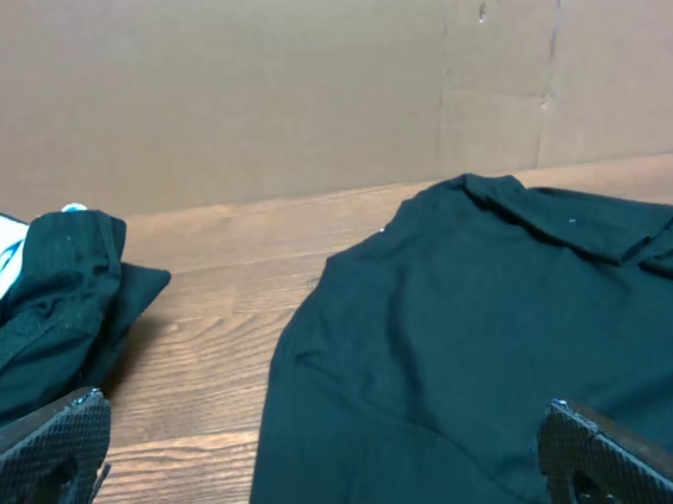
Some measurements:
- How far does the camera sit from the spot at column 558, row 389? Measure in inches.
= 11.7
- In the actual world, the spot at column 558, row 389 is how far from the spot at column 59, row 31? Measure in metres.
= 0.586
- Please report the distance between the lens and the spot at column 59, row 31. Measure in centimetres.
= 48.6
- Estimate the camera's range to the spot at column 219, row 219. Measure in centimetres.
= 56.8
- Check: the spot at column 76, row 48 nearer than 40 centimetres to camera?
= no
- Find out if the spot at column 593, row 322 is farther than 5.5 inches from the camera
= yes
